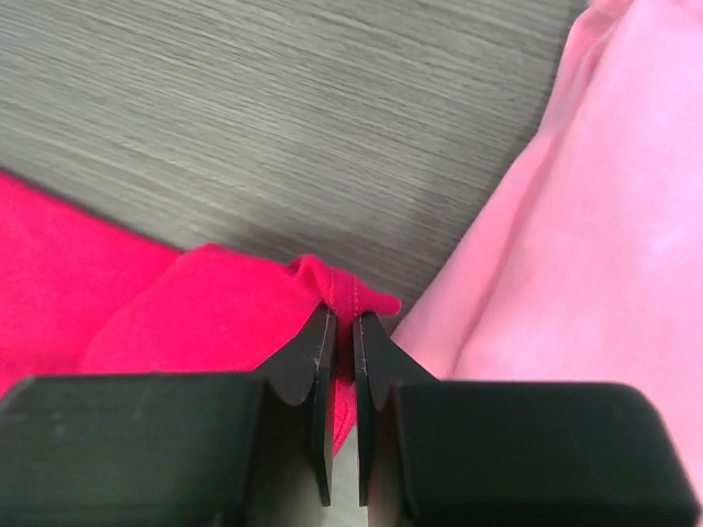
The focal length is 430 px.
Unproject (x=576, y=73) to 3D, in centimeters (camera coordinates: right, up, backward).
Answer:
(8.3, 7.0, -15.8)

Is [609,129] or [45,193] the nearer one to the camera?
[609,129]

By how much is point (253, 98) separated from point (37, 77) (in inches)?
4.46

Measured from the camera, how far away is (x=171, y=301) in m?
0.190

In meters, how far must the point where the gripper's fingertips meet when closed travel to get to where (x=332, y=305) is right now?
0.017

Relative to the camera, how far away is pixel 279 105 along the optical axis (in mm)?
192

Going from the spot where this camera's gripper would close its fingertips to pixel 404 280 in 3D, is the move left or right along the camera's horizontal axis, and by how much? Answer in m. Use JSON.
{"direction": "right", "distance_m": 0.025}

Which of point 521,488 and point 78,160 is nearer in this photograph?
point 521,488

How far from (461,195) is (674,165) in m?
0.073

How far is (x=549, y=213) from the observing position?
0.149 m

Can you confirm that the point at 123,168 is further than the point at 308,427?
Yes

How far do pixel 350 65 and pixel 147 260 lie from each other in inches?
5.04

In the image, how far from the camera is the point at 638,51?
0.133 m

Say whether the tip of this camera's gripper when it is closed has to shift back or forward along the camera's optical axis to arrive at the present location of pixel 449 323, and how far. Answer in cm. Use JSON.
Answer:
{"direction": "forward", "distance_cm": 2.3}

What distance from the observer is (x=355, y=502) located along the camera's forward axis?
19.9 cm

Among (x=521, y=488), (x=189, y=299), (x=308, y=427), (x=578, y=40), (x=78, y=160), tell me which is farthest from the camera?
(x=78, y=160)

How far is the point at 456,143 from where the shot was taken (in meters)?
0.181

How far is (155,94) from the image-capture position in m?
0.201

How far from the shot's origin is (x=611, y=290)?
0.484 ft

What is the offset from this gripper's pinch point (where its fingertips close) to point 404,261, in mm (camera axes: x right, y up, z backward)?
(25, 19, -39)

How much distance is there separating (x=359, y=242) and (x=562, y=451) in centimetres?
16.1

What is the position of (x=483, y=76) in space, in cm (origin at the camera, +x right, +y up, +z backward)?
(5.4, 7.7, -17.7)

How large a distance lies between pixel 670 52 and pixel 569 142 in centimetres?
3.7

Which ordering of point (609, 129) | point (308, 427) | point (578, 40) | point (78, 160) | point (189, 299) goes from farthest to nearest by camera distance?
point (78, 160), point (189, 299), point (578, 40), point (609, 129), point (308, 427)

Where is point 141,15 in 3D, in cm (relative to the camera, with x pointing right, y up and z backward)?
(-9.9, 11.6, -19.9)

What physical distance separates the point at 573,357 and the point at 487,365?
1.19 inches

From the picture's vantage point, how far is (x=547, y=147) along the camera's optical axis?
15.8cm
